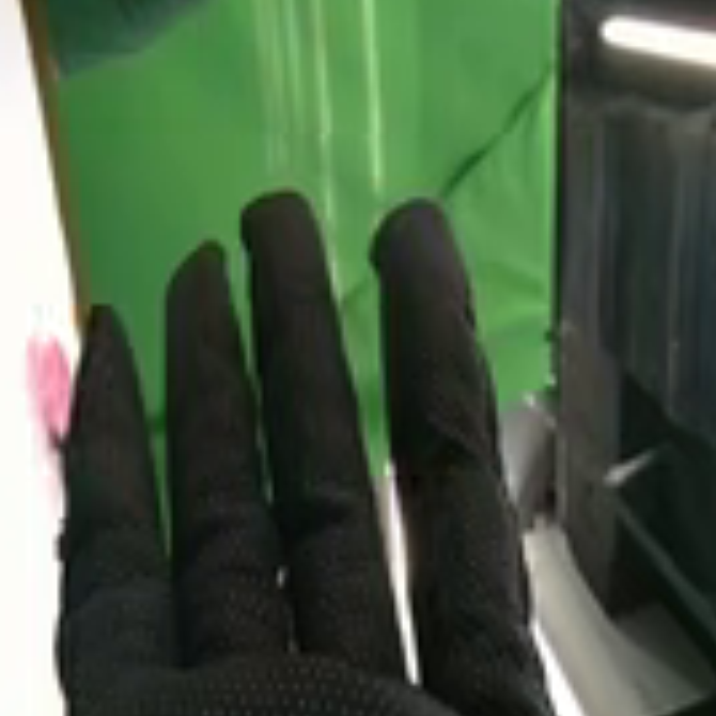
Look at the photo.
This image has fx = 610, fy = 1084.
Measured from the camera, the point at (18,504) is 0.318 metres away.
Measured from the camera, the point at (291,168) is 1.606 metres away.
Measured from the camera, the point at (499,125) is 1.793 metres away.
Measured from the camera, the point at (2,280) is 0.331 metres away.
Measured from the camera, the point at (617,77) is 3.318 metres away.
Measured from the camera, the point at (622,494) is 3.934 metres away.
